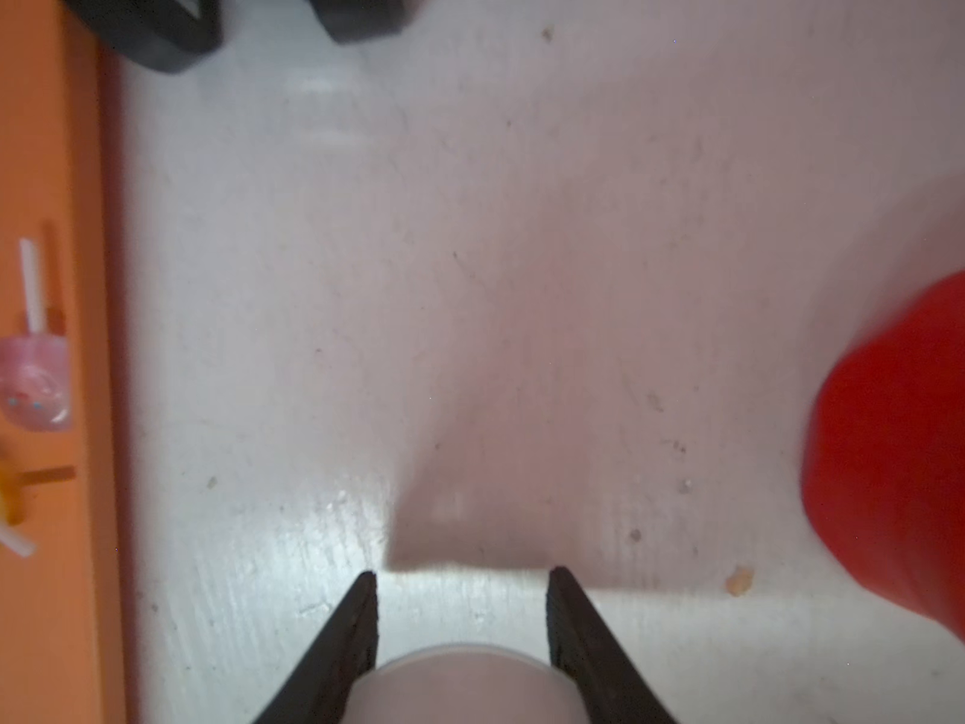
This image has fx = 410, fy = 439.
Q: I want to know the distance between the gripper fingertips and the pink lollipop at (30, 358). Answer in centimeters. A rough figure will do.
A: 11 cm
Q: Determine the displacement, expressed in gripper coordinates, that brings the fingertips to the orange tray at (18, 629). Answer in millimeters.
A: left: 125 mm / down: 25 mm / forward: 6 mm
